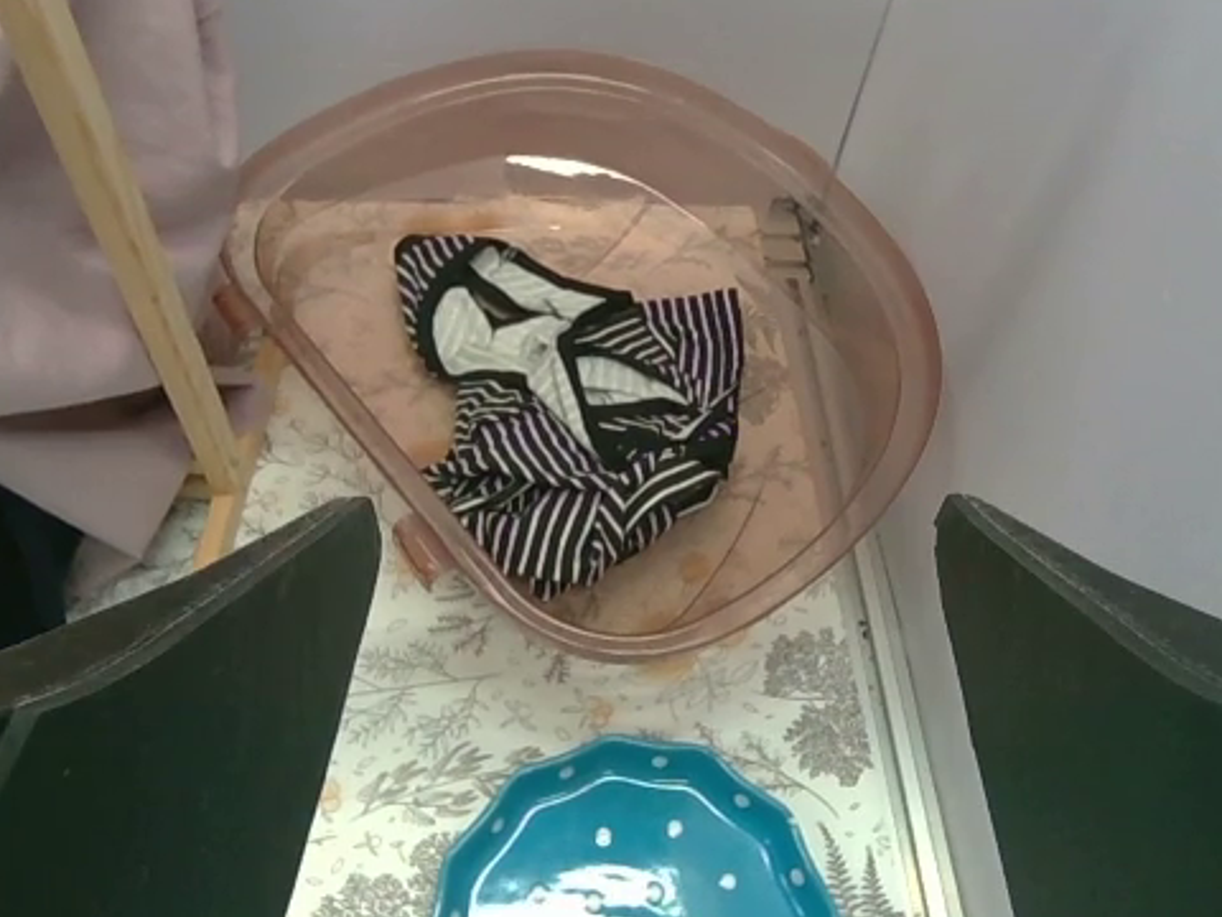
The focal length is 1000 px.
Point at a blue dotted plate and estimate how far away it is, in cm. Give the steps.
Location: (630, 864)
Endpoints: (446, 864), (813, 864)
Span in pixels = 813 - 446 = 367 px
Physical span ≈ 18.0 cm
Depth = focal length × physical span / span in pixels = 1000 × 18.0 / 367 = 49.0 cm
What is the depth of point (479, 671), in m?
0.55
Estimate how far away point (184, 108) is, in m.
0.45
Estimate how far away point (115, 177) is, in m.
0.39
